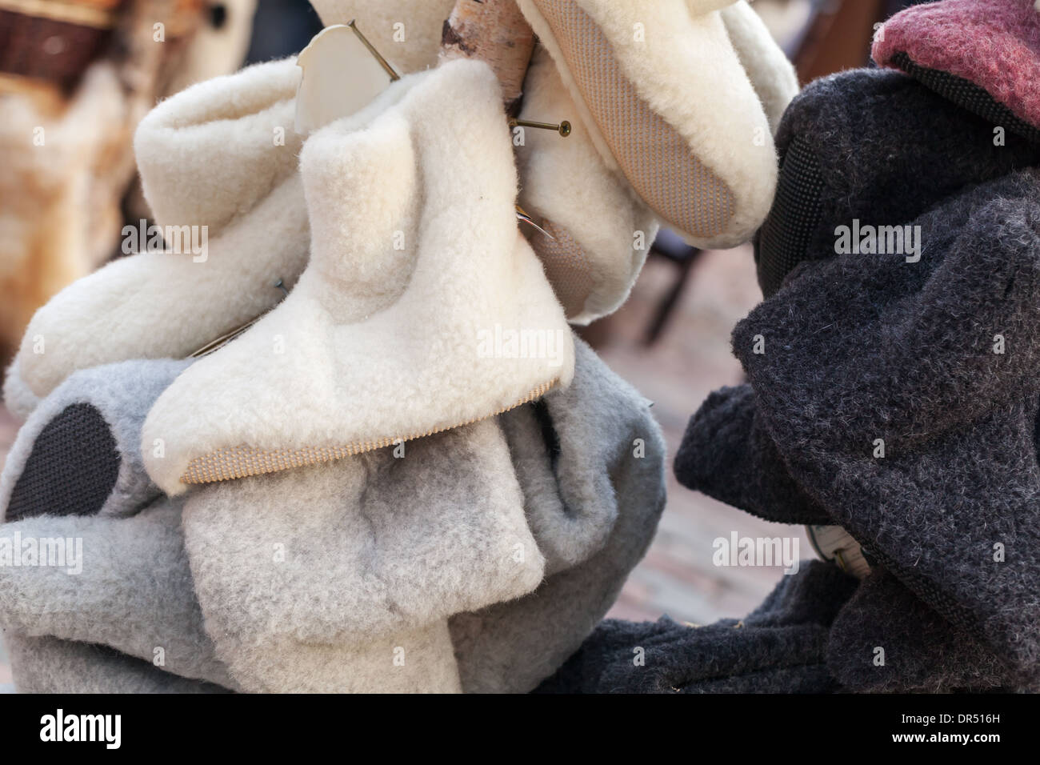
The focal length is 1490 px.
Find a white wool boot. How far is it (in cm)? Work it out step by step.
Location: (383, 298)
Edges: (180, 491), (508, 132)
Size in pixels = sqrt((508 - 180)^2 + (491 - 132)^2) = 486 px
Real size: about 27.0 cm
Distance from the camera = focal length * real size / size in pixels = 1490 * 27.0 / 486 = 82.8 cm
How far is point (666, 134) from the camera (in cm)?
84.5
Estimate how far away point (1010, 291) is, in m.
0.779
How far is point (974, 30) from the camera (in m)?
0.835
